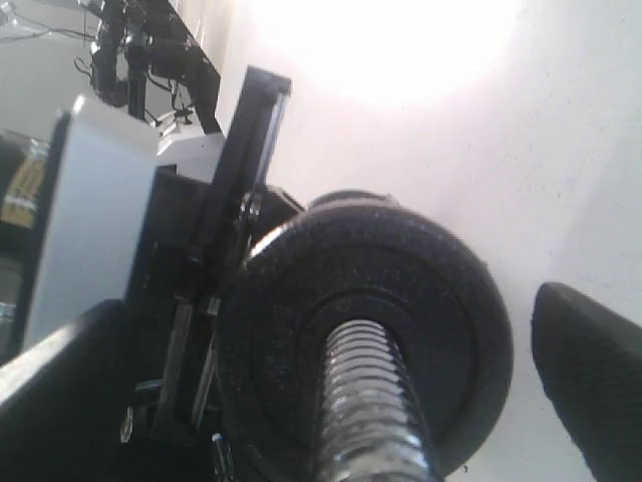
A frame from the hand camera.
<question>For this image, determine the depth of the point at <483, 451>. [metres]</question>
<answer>0.259 m</answer>
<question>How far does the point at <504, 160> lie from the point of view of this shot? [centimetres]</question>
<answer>27.2 cm</answer>
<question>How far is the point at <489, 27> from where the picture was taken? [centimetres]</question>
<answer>29.8 cm</answer>
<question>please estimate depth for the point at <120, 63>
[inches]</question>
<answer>50.0 in</answer>
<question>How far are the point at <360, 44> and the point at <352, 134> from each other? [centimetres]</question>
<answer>8.2 cm</answer>
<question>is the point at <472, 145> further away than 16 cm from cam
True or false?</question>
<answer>True</answer>
